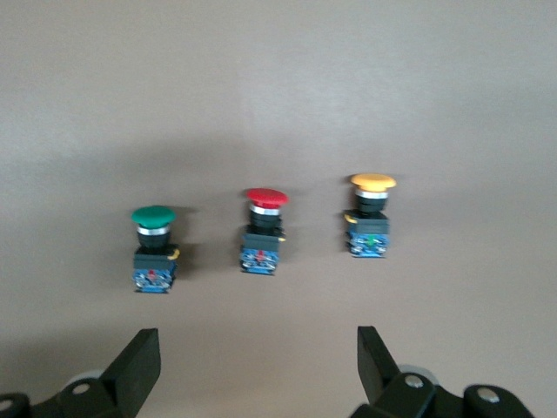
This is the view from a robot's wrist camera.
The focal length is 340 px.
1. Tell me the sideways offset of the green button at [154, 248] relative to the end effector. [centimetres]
Just about 10.4 centimetres to the left.
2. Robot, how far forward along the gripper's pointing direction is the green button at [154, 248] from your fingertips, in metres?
That'd be 0.150 metres.
